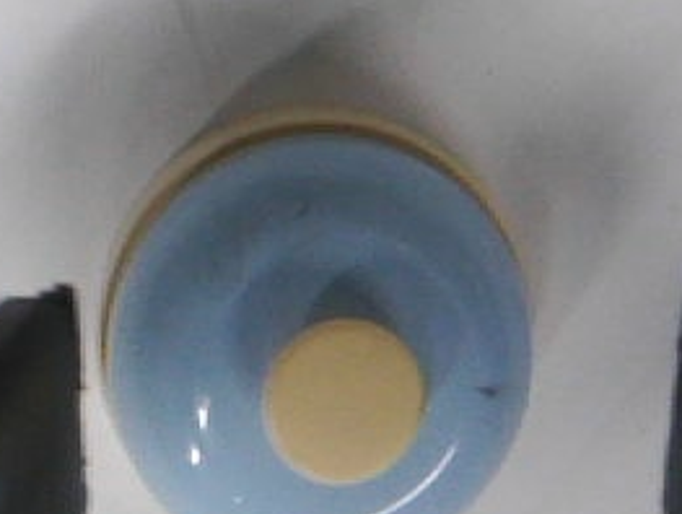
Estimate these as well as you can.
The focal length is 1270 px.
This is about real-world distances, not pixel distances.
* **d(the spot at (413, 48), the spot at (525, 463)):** 68 millimeters
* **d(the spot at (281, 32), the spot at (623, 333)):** 72 millimeters
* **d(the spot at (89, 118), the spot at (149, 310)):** 37 millimeters
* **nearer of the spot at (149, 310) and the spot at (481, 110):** The spot at (149, 310)
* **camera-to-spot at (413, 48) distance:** 193 millimeters
